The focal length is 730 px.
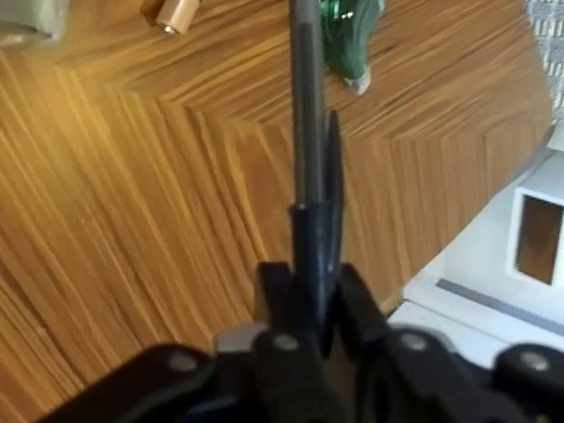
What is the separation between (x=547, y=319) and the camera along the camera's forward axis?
2544 millimetres

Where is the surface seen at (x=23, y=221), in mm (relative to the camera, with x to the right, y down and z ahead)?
(-107, 4, 290)

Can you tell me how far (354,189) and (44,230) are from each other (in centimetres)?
22.8

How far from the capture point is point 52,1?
15.2cm

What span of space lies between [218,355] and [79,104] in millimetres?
189

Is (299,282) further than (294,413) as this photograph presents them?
Yes

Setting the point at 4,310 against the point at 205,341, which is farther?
the point at 205,341

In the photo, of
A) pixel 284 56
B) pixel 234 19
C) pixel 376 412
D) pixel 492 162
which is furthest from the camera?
pixel 492 162

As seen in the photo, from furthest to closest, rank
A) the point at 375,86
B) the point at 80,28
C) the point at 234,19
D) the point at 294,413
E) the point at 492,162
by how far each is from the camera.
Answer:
the point at 492,162
the point at 375,86
the point at 234,19
the point at 80,28
the point at 294,413

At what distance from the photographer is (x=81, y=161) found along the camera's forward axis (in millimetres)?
303

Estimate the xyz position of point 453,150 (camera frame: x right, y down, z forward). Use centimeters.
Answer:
(12.3, -4.4, 56.0)

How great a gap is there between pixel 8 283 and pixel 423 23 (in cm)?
30.2

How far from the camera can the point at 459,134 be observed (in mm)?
560

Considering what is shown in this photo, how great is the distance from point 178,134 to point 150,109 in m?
0.023

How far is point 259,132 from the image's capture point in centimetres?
38.4

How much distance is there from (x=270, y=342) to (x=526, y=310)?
2567 mm

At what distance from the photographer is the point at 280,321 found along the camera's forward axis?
14.1 centimetres

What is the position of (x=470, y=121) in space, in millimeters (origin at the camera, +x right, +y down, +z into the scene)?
(135, -66, 563)

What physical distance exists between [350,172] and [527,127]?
0.254 metres

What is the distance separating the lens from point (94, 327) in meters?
0.341

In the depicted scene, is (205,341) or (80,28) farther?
(205,341)

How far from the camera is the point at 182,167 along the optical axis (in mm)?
349

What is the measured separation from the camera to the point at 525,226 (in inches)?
86.11
